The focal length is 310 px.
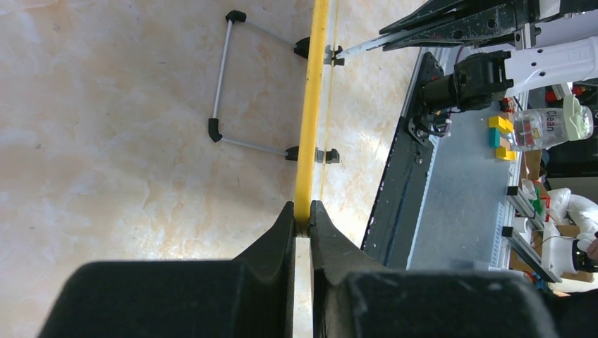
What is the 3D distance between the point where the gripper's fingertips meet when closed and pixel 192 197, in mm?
202

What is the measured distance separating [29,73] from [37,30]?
0.120 feet

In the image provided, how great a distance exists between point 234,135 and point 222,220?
9.7 centimetres

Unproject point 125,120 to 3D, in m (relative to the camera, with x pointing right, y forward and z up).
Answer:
(-0.165, 0.281, 0.045)

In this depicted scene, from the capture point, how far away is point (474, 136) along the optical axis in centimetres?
75.2

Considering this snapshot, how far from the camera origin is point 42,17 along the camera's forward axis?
0.248 m

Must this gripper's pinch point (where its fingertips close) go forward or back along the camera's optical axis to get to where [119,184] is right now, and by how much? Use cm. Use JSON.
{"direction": "forward", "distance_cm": 12.5}

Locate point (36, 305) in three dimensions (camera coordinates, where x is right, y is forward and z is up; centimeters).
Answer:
(-20.7, 23.4, -10.6)

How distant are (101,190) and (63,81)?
9.7cm

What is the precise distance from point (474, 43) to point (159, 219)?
0.349 m

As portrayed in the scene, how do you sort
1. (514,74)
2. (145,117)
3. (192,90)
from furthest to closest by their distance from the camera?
(514,74)
(192,90)
(145,117)

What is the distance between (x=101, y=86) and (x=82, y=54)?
3.0 cm

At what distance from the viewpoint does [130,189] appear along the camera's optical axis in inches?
10.99

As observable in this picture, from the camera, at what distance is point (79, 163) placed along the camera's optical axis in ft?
0.840

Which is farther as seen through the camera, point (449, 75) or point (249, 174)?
point (449, 75)

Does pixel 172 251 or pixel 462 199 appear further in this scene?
pixel 462 199

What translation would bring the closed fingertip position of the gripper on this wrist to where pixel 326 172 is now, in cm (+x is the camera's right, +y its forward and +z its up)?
(3.3, 28.8, 1.5)

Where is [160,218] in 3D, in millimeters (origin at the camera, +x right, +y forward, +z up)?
(-139, 294, -48)

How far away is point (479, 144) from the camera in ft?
2.526

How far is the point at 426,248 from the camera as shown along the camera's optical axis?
1.908 ft

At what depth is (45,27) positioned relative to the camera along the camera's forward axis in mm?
248

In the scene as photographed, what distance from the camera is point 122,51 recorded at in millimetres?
282

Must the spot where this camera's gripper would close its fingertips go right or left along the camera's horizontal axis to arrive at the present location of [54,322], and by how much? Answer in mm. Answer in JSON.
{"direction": "left", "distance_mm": 26}

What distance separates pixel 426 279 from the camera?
1.33 inches

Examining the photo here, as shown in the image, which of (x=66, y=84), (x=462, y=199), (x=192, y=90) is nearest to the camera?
(x=66, y=84)

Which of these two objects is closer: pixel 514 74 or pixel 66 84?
pixel 66 84

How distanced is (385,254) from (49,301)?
16.97 inches
